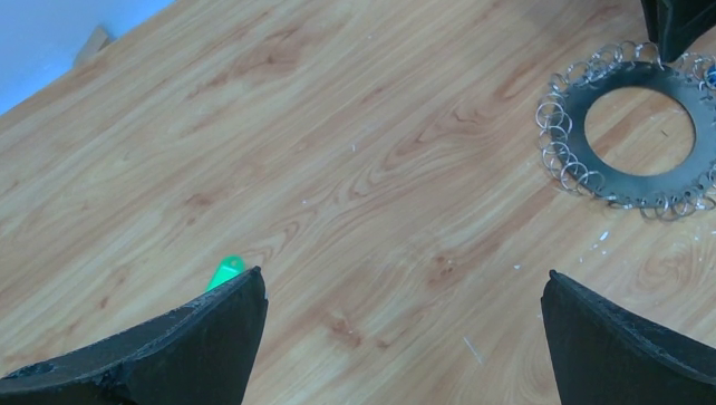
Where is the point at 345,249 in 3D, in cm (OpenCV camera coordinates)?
(-0.9, 3.8, 39.3)

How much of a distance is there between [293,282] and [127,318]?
0.470 feet

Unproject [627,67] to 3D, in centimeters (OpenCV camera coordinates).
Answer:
(23.5, -11.8, 40.2)

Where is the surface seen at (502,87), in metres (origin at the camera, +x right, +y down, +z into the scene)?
(0.130, -0.103, 0.424)

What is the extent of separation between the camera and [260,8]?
0.534 m

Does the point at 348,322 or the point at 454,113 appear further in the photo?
the point at 454,113

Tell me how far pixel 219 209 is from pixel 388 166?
15.3 centimetres

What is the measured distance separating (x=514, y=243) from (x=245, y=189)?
23.6 centimetres

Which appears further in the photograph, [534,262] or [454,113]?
[454,113]

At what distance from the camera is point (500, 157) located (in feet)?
1.297

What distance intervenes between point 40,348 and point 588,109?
0.500 m

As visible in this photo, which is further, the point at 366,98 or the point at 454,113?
the point at 366,98

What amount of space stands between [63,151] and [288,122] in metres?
0.232

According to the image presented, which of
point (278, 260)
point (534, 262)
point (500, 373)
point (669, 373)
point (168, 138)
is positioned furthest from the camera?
point (168, 138)

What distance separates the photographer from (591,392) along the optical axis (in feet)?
0.337

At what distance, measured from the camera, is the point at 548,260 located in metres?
0.350

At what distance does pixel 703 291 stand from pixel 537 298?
0.116m

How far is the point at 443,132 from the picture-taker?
1.374ft

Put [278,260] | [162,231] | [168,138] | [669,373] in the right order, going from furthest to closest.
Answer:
[168,138], [162,231], [278,260], [669,373]

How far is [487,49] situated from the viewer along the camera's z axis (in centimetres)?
44.6

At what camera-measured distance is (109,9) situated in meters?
0.557

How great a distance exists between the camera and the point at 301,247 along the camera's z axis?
0.403 meters

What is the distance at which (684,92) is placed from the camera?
380 millimetres
